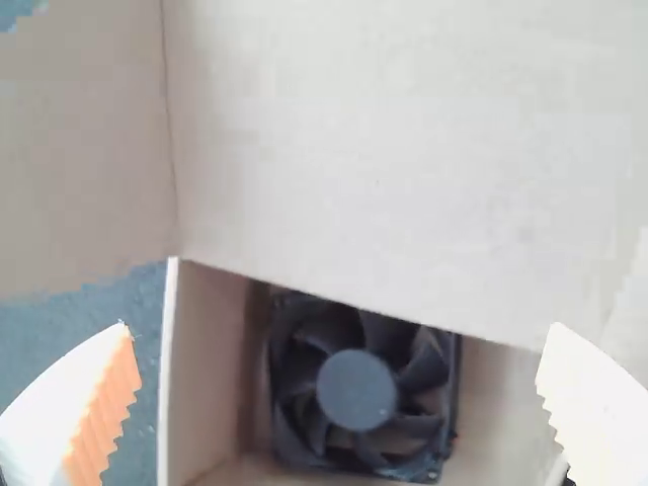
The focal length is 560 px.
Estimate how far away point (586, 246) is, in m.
0.15
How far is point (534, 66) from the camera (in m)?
0.14
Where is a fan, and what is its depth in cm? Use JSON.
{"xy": [351, 370], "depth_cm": 26.2}
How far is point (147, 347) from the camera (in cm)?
34.6
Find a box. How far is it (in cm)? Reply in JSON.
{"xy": [426, 162], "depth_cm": 16.5}
